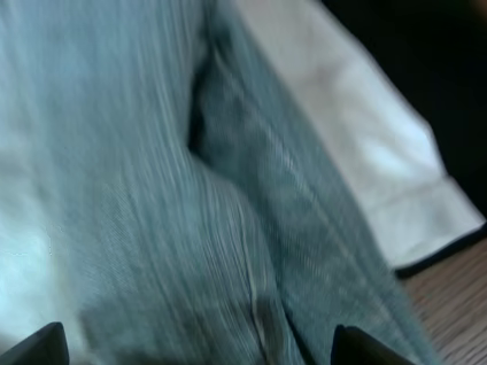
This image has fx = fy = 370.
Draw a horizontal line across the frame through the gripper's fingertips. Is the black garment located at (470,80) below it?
no
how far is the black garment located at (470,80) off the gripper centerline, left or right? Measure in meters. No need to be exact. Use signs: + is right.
0.11
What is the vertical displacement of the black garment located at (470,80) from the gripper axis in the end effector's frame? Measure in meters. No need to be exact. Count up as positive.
0.05
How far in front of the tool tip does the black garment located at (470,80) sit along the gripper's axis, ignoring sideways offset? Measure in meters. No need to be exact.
0.09
